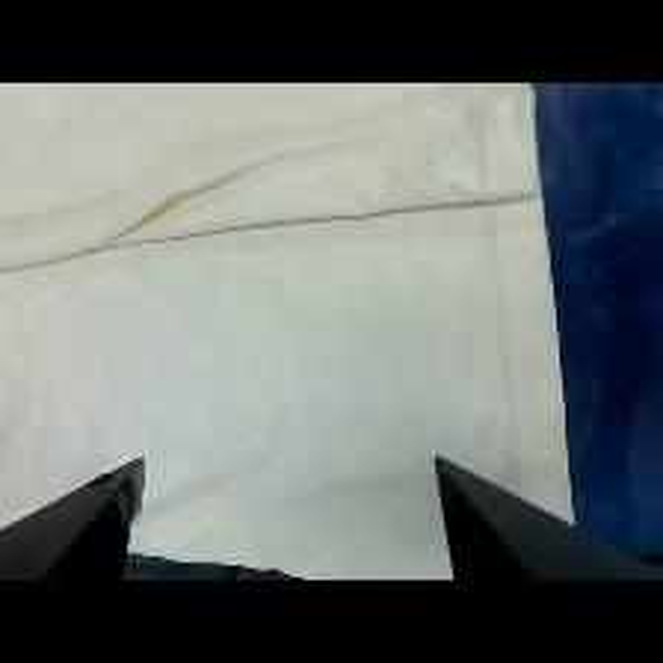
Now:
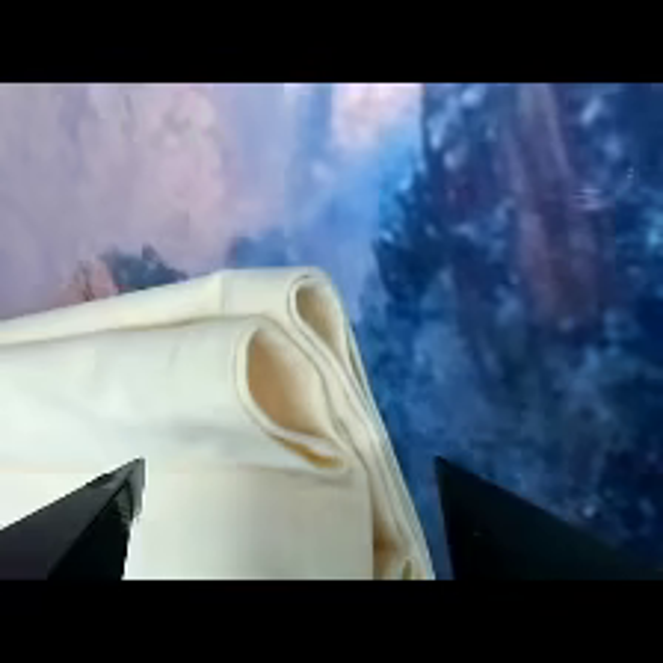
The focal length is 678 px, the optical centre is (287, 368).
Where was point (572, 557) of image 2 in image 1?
on the gripper
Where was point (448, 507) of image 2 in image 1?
on the gripper
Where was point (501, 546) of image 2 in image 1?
on the gripper
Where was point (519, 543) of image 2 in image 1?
on the gripper
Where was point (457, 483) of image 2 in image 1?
on the gripper
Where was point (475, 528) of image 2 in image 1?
on the gripper
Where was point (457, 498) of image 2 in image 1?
on the gripper
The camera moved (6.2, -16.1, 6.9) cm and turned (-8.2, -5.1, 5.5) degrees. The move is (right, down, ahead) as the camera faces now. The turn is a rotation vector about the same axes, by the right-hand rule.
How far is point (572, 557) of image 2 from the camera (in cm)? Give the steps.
Same point in image 1: it moves with the camera, so can't triangulate
Depth by eye: about 12.7 cm
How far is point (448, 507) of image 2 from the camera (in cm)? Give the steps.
Same point in image 1: it moves with the camera, so can't triangulate
Depth by eye: about 17.6 cm
